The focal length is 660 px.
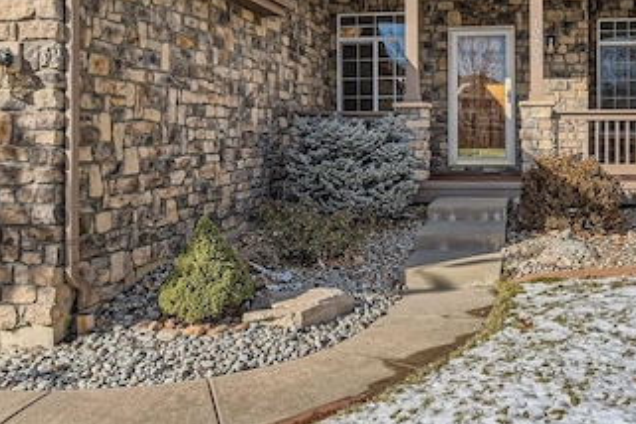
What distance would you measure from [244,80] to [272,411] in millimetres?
4631

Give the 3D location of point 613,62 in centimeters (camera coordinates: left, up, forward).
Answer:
(-486, 245, 1008)

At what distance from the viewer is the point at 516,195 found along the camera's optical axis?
818 cm

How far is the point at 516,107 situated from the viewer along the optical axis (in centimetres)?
996

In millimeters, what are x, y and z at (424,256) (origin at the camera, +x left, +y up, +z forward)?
(-1070, -437, 6558)

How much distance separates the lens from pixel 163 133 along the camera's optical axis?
5901mm

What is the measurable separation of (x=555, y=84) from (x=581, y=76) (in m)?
0.42

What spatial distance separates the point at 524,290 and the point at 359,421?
251cm

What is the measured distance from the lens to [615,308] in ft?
15.3

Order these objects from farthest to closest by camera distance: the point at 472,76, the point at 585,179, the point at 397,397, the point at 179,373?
1. the point at 472,76
2. the point at 585,179
3. the point at 179,373
4. the point at 397,397

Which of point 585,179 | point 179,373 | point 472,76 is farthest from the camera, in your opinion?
point 472,76

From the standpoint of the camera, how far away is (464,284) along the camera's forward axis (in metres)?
5.94

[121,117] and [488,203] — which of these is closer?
[121,117]

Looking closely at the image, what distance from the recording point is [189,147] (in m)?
6.35

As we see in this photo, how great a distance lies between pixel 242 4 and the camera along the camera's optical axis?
24.5 feet

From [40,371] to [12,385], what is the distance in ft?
0.51

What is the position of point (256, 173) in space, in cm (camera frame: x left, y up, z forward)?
(68, 47, 799)

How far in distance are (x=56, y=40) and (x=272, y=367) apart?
2.56 meters

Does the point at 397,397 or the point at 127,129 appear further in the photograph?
the point at 127,129

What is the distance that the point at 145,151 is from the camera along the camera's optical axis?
5.65 meters

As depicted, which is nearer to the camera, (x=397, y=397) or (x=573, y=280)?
(x=397, y=397)

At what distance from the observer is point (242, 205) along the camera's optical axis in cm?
764

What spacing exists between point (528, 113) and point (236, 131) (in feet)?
12.1
